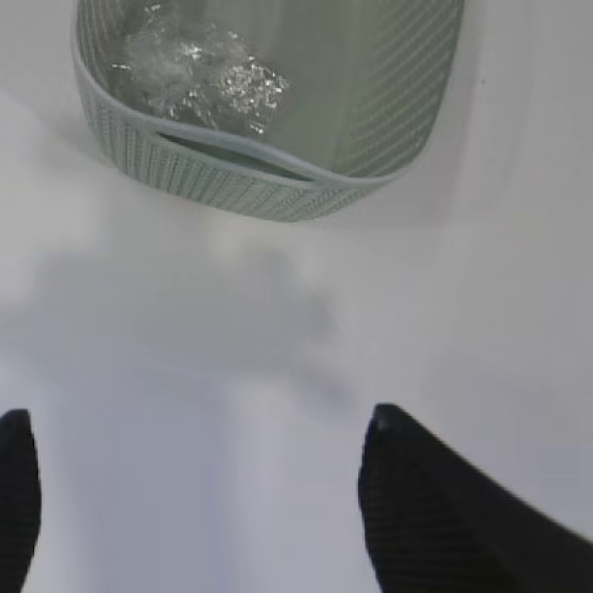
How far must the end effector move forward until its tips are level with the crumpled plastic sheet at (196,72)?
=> Roughly 0.230 m
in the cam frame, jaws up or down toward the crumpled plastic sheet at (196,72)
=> Up
